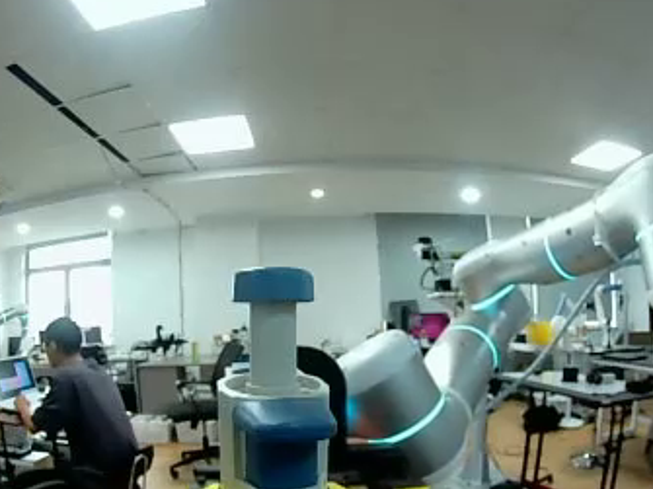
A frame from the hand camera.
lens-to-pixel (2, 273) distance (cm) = 496
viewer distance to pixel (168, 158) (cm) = 354
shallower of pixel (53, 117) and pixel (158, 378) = pixel (53, 117)
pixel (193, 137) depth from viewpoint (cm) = 312
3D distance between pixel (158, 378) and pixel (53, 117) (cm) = 260
